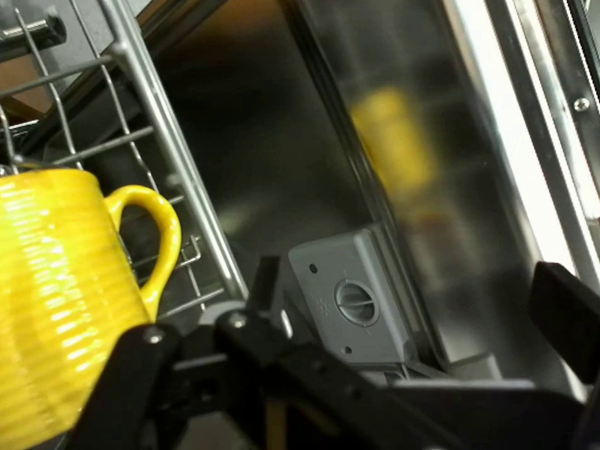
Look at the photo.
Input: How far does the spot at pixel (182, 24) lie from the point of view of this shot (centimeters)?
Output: ~37.4cm
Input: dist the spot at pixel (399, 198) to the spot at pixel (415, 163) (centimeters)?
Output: ~2.6cm
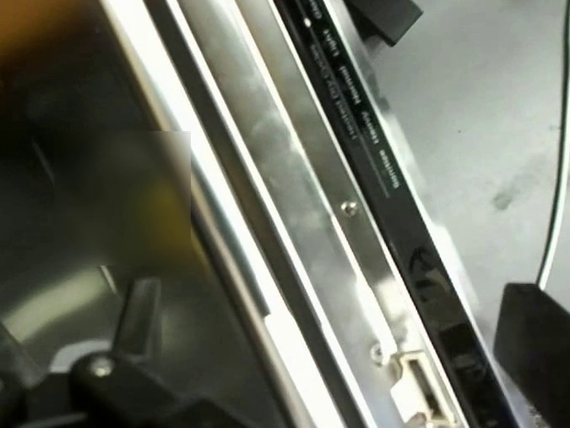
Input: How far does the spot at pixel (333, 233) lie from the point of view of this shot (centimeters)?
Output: ~25.7cm
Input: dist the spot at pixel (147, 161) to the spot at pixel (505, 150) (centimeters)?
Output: ~91.0cm
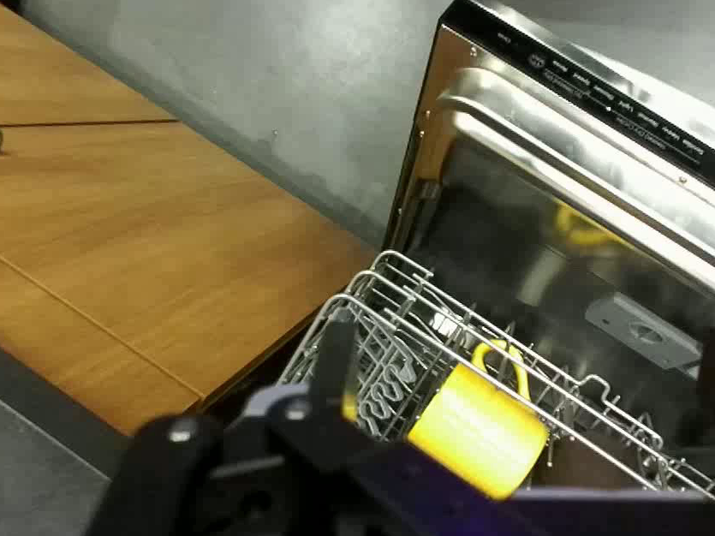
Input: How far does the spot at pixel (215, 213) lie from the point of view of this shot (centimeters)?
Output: ~96.5cm
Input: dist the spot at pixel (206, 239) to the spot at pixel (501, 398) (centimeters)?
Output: ~48.4cm
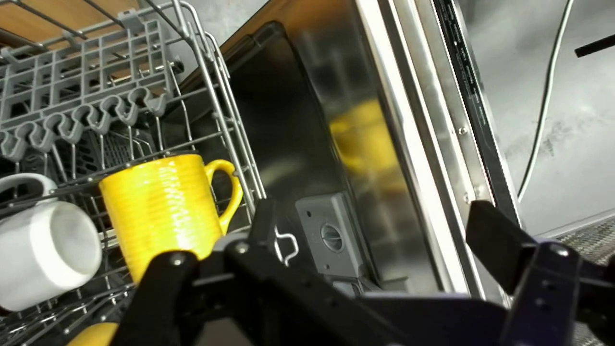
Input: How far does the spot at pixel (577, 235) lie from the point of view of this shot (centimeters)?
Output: ~108.7cm
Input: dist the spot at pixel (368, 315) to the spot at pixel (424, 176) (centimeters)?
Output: ~25.1cm
